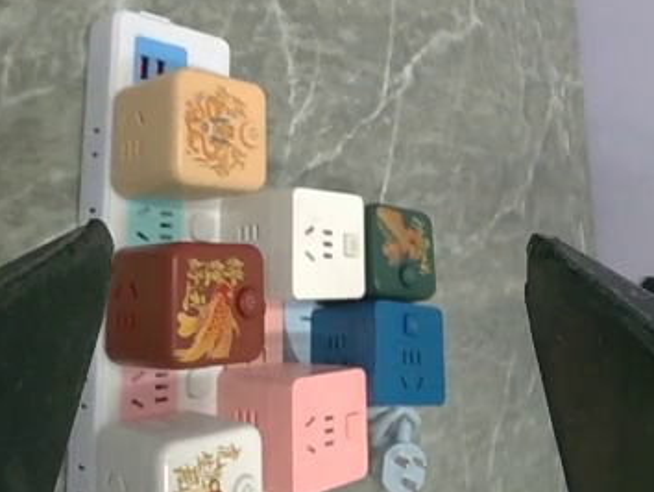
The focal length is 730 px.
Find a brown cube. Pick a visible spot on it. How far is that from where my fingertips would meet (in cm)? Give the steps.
Where the fingertips would meet: at (315, 246), depth ~ 14.9 cm
Brown cube: at (185, 298), depth ~ 32.1 cm
Forward = object depth - fingertip depth = 32.1 - 14.9 = 17.2 cm
Right of the fingertips ~ -6.5 cm
Down from the fingertips ~ 4.4 cm
Distance = sqrt(forward**2 + right**2 + down**2) = sqrt(17.2**2 + (-6.5)**2 + 4.4**2) = 18.9 cm
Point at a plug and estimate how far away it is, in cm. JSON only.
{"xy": [176, 474], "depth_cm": 30.7}
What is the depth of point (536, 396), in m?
0.72
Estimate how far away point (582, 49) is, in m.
0.93
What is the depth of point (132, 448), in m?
0.32
